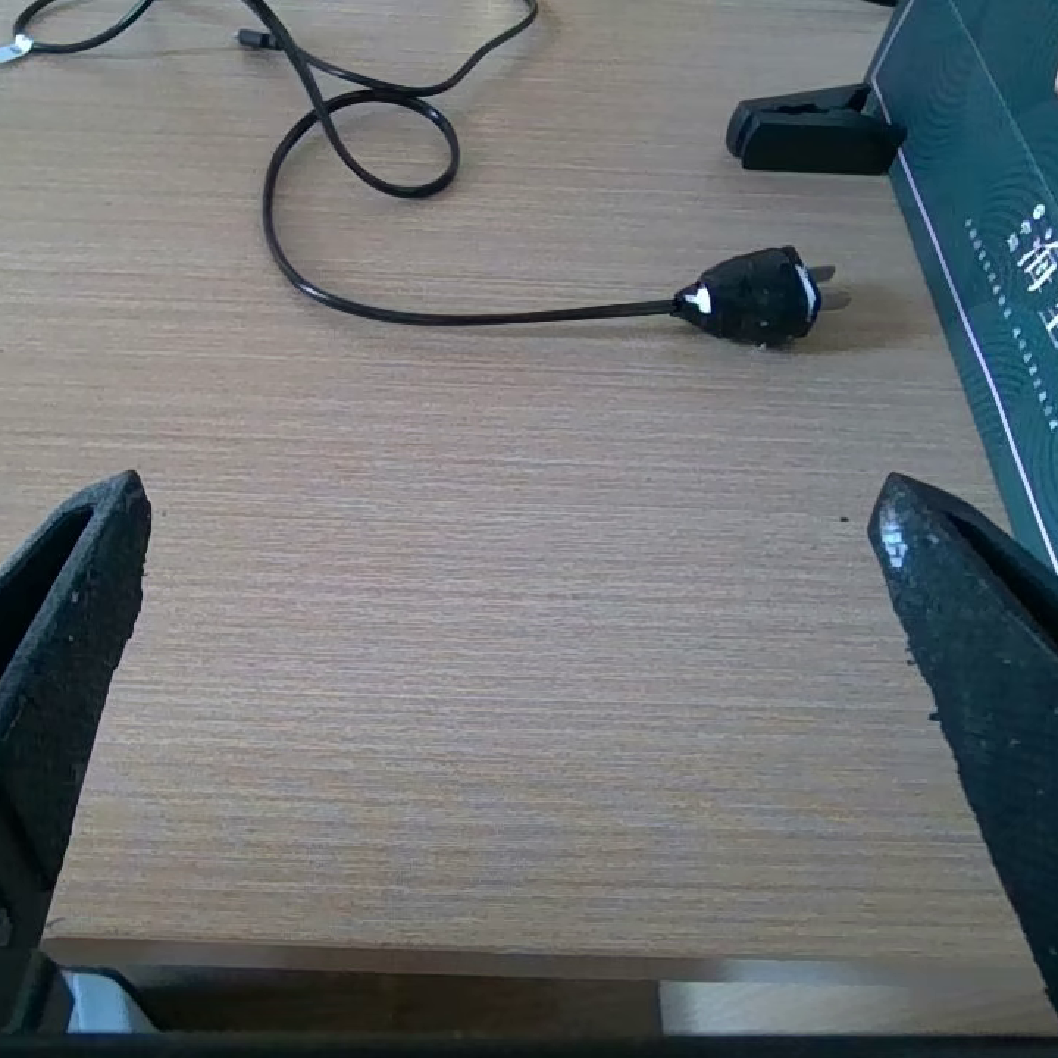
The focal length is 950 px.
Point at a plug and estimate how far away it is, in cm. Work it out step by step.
Position in the image: (757, 299)
Edge pixels: (738, 256), (778, 345)
Size in pixels = √((778 − 738)² + (345 − 256)²) = 98 px
Real size ≈ 3.6 cm
Depth = focal length × real size ÷ size in pixels = 950 × 3.6 ÷ 98 = 34.9 cm
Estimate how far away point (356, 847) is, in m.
0.256
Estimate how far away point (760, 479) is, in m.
0.325
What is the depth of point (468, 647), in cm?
28.7
